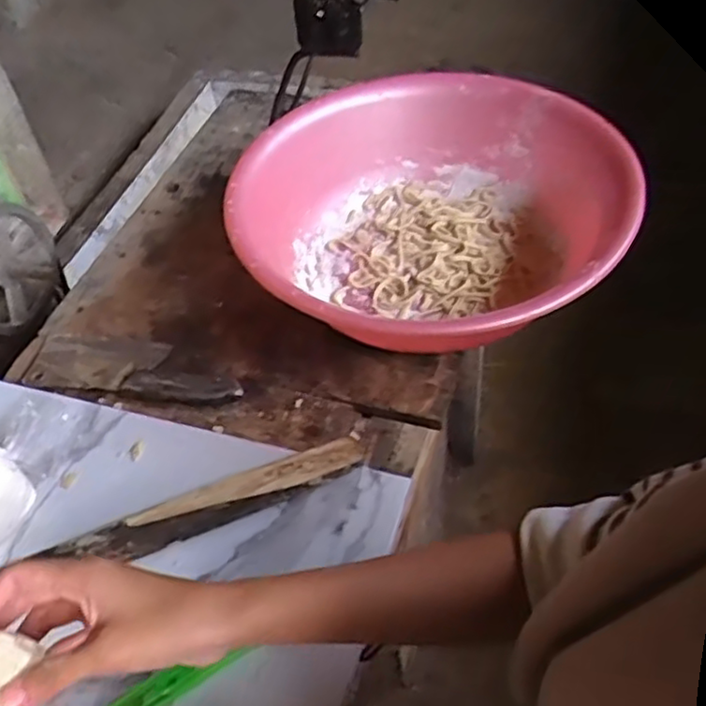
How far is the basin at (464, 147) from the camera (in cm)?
74.6
